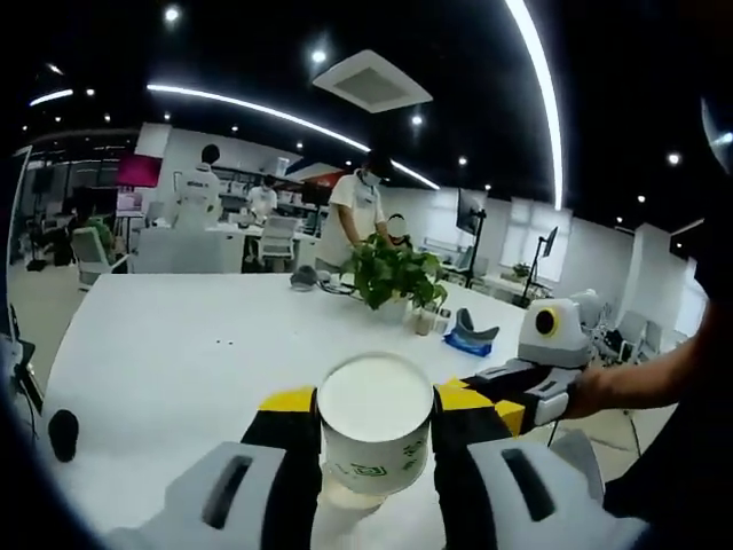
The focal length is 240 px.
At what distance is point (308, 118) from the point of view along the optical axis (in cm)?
348.3

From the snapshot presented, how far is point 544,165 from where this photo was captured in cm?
320.9

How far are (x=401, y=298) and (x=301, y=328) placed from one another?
37.1 centimetres

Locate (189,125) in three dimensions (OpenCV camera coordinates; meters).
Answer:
(-3.784, -3.077, 3.217)

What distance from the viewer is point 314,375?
0.495 meters

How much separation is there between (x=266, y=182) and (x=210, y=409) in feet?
14.083

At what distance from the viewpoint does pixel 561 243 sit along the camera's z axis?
4261mm

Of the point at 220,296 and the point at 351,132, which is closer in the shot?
the point at 220,296

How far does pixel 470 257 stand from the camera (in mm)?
2234

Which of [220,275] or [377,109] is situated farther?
[377,109]

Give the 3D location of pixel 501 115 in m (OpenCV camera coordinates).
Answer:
(1.753, -2.150, 2.414)

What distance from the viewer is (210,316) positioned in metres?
0.596

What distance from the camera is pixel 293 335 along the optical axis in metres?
0.645

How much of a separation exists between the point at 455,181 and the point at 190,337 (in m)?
6.257

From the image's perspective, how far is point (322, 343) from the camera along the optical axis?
0.643 m

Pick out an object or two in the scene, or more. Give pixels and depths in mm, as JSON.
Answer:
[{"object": "white paper cup", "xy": [375, 430], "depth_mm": 81}, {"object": "potted green plant", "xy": [392, 273], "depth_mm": 804}, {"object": "white table", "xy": [172, 355], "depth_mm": 375}]

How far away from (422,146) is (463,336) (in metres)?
4.448

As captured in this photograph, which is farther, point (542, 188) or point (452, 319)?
point (542, 188)
